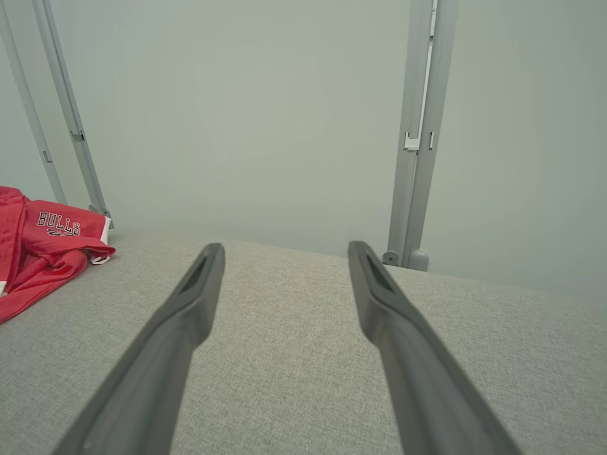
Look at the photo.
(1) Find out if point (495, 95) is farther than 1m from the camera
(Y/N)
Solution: N
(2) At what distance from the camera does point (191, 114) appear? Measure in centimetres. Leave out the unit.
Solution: 78.1
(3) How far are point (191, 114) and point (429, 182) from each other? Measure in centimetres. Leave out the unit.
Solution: 59.5
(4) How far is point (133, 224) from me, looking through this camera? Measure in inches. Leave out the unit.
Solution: 40.3
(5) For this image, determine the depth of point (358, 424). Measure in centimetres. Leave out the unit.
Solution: 22.8
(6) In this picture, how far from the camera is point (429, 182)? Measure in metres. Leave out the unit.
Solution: 0.663
